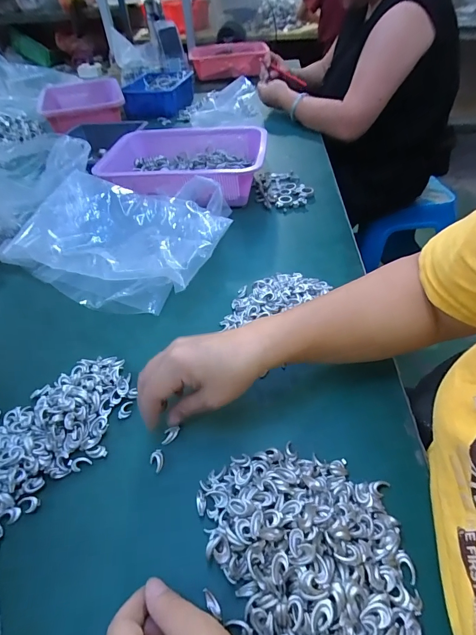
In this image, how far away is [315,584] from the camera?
9.15 inches

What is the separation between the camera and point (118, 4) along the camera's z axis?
215.3 cm

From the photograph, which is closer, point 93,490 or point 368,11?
point 93,490

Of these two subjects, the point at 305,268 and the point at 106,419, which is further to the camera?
the point at 305,268

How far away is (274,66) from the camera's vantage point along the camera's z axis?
37.01 inches

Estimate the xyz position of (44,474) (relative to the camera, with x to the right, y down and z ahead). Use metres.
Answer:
(-0.174, 0.141, 0.312)

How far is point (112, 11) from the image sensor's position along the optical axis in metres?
2.091

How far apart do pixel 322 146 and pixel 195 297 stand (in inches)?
21.66

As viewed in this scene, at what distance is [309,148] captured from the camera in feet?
2.627

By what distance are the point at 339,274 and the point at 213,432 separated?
293mm

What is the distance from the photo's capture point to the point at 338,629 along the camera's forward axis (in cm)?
21.9

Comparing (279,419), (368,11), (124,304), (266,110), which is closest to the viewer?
(279,419)

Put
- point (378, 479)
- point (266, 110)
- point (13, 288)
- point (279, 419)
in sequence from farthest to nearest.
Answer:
point (266, 110) > point (13, 288) > point (279, 419) > point (378, 479)

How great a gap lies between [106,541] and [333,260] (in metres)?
0.431

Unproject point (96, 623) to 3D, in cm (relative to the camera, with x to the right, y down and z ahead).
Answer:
(-10.0, 21.7, 24.6)

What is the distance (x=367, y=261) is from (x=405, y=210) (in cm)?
18.6

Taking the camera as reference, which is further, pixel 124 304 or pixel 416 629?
pixel 124 304

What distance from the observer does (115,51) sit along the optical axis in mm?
1284

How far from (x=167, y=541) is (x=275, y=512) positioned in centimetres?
9.6

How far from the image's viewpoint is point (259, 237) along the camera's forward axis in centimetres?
58.3

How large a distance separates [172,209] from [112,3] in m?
2.401

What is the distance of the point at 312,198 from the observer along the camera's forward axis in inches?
25.06

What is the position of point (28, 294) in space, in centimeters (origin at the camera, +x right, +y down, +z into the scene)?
(-31.2, -3.5, 51.6)
